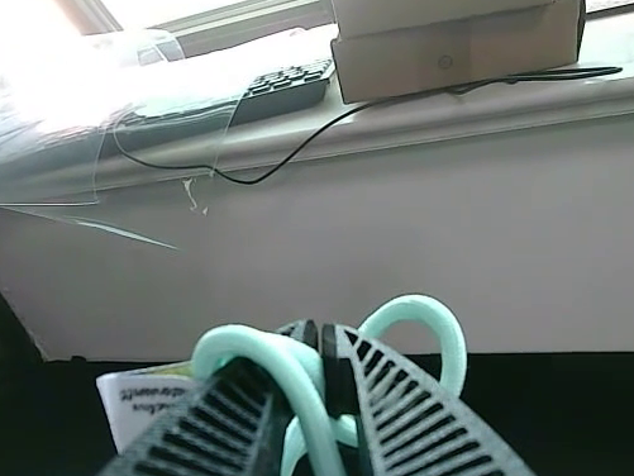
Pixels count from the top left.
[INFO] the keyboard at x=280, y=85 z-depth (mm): 446
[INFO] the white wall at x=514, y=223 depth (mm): 407
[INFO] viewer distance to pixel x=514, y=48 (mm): 361
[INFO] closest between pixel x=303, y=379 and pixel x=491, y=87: pixel x=303, y=379
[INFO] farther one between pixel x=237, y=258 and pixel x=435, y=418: pixel x=237, y=258
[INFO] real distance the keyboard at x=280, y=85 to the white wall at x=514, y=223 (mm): 206
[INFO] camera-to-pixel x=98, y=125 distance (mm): 491
